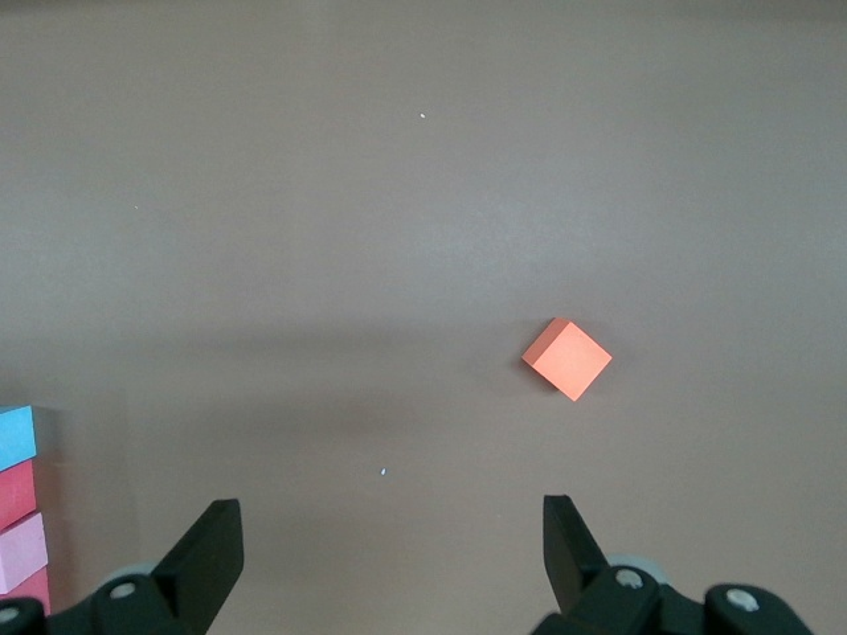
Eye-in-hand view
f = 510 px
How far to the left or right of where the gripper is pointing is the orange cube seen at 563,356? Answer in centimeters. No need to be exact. right by 15 centimeters
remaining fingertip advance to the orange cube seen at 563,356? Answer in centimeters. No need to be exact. 36 centimeters
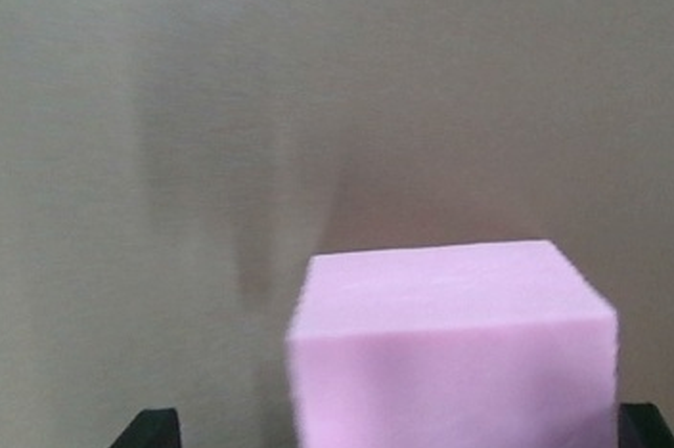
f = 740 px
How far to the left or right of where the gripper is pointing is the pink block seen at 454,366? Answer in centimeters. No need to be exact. right by 1 centimeter
